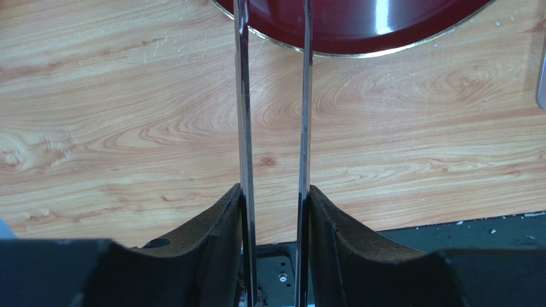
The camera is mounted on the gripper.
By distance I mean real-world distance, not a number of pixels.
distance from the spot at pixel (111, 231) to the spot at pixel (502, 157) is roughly 45.5 cm
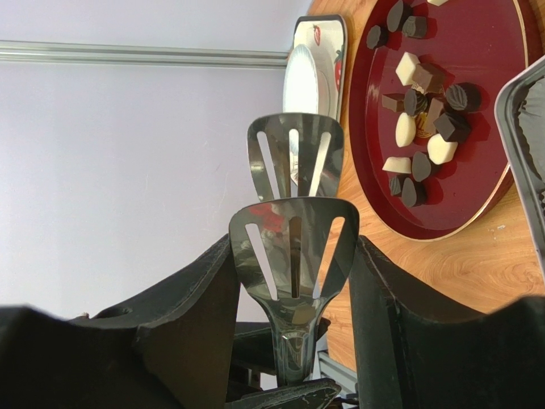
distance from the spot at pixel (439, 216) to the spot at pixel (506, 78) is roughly 15.6 cm
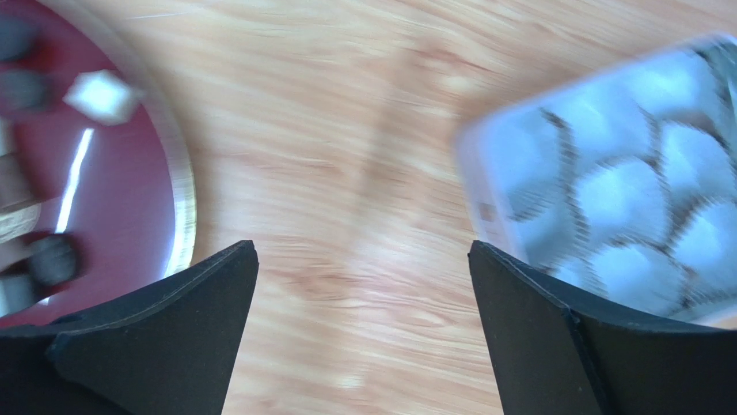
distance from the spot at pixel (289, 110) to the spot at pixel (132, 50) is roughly 11.7 cm
